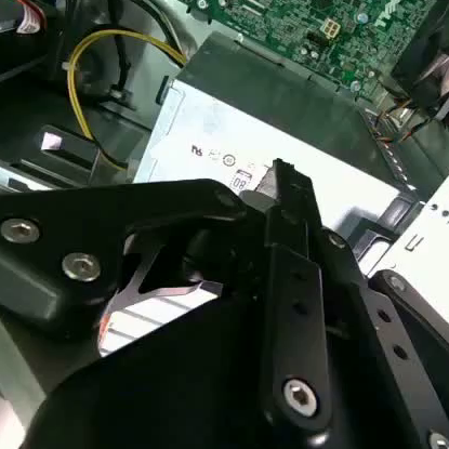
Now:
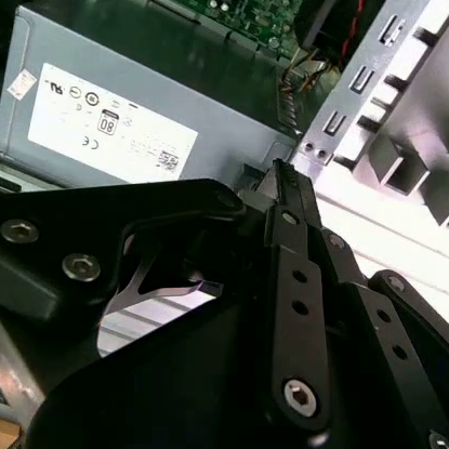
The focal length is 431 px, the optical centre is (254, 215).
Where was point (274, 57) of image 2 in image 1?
[352, 98]
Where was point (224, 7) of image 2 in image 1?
[314, 54]
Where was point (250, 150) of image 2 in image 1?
[371, 207]
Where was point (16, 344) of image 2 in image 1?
on the gripper
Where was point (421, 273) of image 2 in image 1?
out of view
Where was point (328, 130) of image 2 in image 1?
out of view
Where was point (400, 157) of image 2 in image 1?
out of view
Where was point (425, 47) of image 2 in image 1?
out of view
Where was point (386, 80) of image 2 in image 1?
out of view
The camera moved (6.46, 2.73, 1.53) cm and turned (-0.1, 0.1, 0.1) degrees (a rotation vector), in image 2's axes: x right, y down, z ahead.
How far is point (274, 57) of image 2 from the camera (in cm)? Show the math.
Match in image 1: (352, 98)
Lens distortion: small
Corrected for the turn = (352, 98) rotated by (0.1, -0.1, -0.1) degrees = (351, 97)
Parallax in x = 351 - 274 = 77 px
Pixels from centre = 351 - 254 = 97 px
Depth = (focal length * move right - pixels from centre * move ahead) / parallax = (431 * 6.46 - 97 * 1.53) / 77 = (2784.26 - 148.41) / 77 = 2635.85 / 77 = 34.2 cm
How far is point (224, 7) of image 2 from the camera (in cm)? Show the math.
Match in image 1: (314, 54)
Lens distortion: small
Corrected for the turn = (314, 54) rotated by (0.1, -0.1, -0.1) degrees = (313, 53)
Parallax in x = 313 - 224 = 89 px
Pixels from centre = 313 - 254 = 59 px
Depth = (focal length * move right - pixels from centre * move ahead) / parallax = (431 * 6.46 - 59 * 1.53) / 89 = (2784.26 - 90.27) / 89 = 2693.99 / 89 = 30.3 cm
